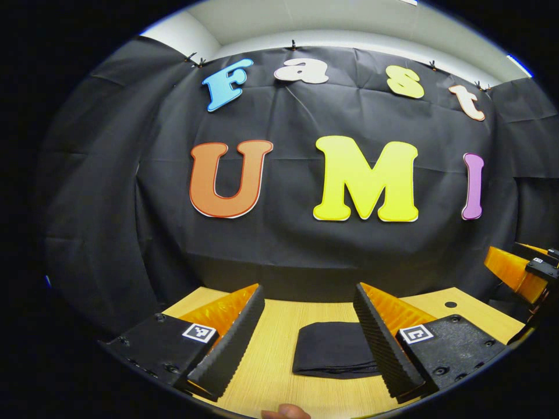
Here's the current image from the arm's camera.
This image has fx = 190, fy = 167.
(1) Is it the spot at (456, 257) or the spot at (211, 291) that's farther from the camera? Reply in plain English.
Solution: For the spot at (456, 257) versus the spot at (211, 291), the deeper object is the spot at (211, 291).
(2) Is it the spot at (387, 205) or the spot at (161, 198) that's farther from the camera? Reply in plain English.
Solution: For the spot at (387, 205) versus the spot at (161, 198), the deeper object is the spot at (161, 198).
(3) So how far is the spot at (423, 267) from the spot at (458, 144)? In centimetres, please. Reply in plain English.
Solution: The Euclidean distance from the spot at (423, 267) to the spot at (458, 144) measures 60.3 centimeters.
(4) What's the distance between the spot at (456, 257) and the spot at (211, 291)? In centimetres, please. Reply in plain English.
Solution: Taking depth into account, the spot at (456, 257) and the spot at (211, 291) are 103.4 centimeters apart.
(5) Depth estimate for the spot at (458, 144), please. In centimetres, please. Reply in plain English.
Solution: From where the picture was taken, the spot at (458, 144) is about 44.0 centimeters away.
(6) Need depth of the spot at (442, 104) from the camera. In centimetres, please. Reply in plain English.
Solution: Along the camera's viewing axis, the spot at (442, 104) is 46.4 centimeters out.
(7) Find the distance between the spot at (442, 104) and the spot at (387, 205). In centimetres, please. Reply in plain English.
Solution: The spot at (387, 205) lies at a distance from the spot at (442, 104) of about 65.3 centimeters.
